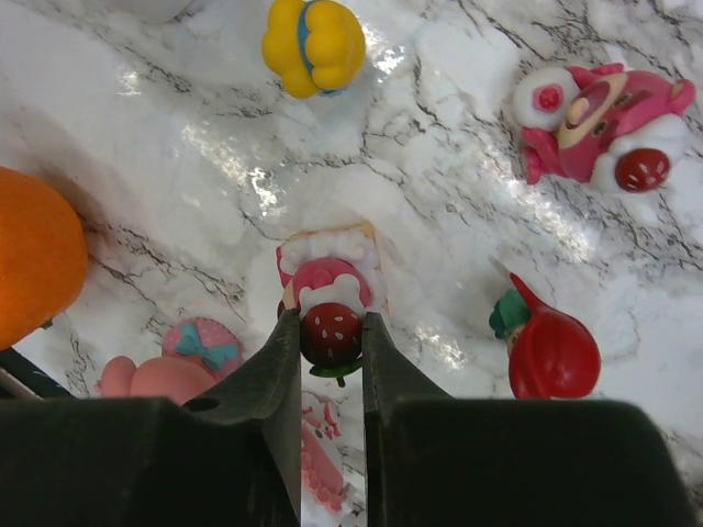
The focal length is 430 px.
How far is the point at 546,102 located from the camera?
147 millimetres

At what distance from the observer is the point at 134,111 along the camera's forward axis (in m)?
0.187

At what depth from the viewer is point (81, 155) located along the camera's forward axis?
19.5 cm

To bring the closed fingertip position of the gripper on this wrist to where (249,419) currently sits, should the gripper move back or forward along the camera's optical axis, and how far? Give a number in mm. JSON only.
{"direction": "back", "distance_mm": 88}

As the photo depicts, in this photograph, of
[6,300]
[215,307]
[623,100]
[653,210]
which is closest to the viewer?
[623,100]

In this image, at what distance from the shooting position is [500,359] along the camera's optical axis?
20.7 centimetres

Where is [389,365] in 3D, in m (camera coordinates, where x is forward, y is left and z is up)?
(0.096, -0.008, -0.022)

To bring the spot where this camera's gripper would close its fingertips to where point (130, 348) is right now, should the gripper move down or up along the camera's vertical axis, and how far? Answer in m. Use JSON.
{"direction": "down", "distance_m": 0.024}

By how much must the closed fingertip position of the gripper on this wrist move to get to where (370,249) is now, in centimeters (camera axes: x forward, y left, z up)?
(2.2, -1.2, 2.6)

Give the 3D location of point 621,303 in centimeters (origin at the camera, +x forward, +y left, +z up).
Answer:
(19.4, -12.1, -1.7)

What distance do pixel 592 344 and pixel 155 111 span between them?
0.662 ft

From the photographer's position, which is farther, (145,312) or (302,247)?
(145,312)

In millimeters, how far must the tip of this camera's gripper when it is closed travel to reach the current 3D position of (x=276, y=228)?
68

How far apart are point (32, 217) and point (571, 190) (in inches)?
8.46

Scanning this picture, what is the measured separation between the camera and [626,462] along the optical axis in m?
0.031

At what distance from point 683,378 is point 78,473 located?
0.248 meters

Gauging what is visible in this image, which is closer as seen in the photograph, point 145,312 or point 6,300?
point 6,300

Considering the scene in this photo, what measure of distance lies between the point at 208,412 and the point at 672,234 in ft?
0.656

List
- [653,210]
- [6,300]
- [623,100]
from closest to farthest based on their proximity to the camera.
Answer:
[623,100], [6,300], [653,210]

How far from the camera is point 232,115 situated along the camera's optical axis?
0.604 ft

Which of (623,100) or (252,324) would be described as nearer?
(623,100)

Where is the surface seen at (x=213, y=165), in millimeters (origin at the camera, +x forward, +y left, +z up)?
(191, 63, 45)

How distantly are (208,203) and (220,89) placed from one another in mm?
50

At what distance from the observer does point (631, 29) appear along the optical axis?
16.2 cm

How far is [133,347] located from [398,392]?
7.49 inches

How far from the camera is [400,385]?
3.31 inches

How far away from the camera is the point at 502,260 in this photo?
0.193 metres
